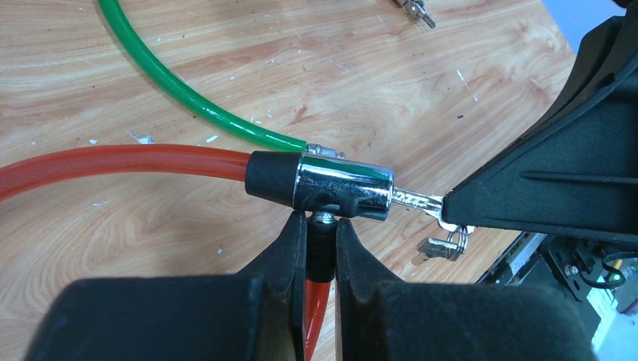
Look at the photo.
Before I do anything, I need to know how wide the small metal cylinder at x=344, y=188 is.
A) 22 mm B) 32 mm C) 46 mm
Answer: A
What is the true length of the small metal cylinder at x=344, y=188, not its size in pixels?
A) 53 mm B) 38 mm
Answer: B
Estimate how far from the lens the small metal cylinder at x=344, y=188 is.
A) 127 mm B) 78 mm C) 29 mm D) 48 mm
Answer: A
